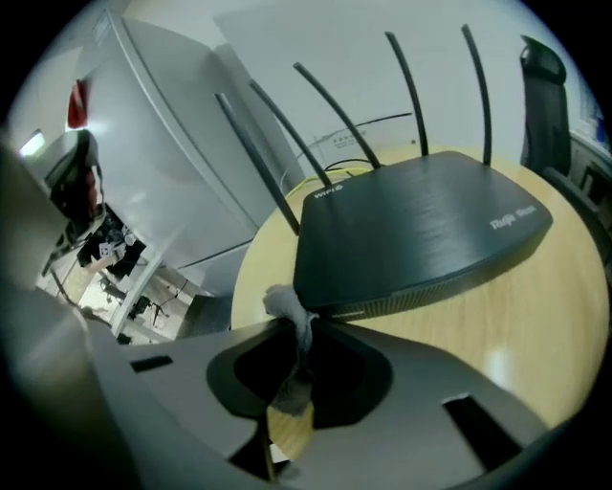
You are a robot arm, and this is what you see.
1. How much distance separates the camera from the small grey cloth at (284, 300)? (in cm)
10.0
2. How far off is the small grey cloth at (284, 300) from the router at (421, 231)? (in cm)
11.2
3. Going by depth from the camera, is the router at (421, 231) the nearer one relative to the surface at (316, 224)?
yes
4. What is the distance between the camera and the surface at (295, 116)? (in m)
0.367
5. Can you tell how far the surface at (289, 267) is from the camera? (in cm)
19.3
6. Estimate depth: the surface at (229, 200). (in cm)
30.6
